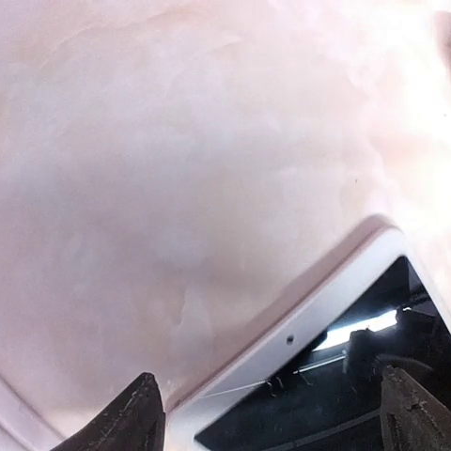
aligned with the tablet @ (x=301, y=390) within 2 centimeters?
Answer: no
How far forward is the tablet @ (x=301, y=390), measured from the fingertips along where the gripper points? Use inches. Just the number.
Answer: 0.8
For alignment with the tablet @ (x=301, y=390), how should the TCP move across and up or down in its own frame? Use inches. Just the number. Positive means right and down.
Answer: (0.5, 1.1)
